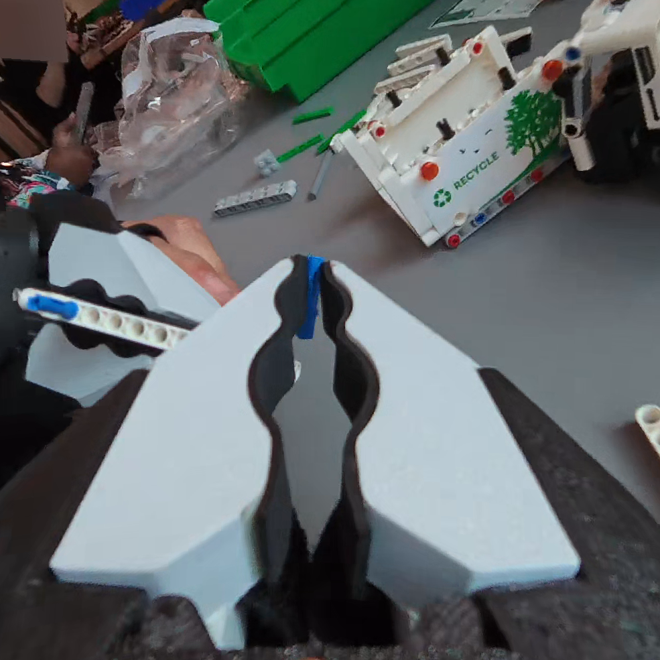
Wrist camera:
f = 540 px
How far is the spot at pixel x=49, y=105 from where the picture was taken? Answer in a sentence.
The camera is 2616 mm from the spot at pixel x=49, y=105.
Depth reading at the spot at pixel x=407, y=475? Tell me briefly.
76 mm or so.
Let me know the depth of the spot at pixel x=444, y=242. Tell me briefly.
Roughly 271 mm.
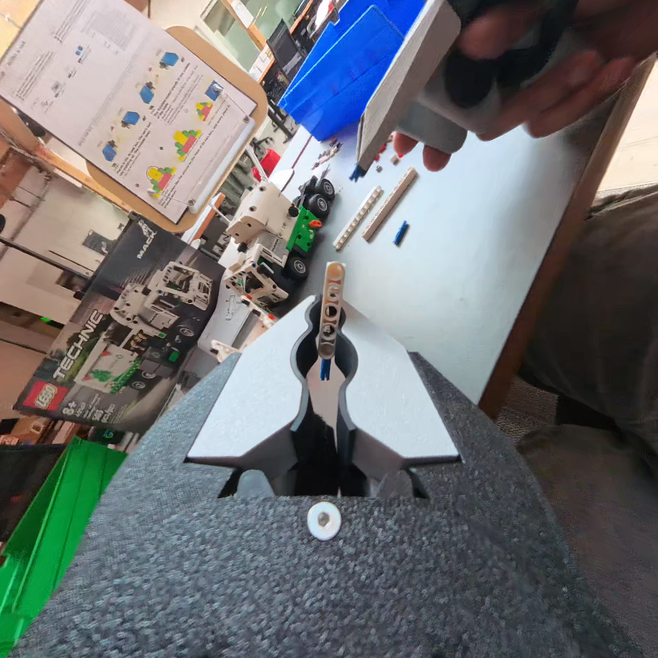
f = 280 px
How far is the spot at pixel x=414, y=326 from where the picture was taken? Answer in a sentence.
The camera is 203 mm from the spot at pixel x=414, y=326.
Depth reading at the spot at pixel x=112, y=368? Tell me briefly.
476 mm or so.
Let me know the depth of the spot at pixel x=528, y=95. Tell me briefly.
Roughly 154 mm.
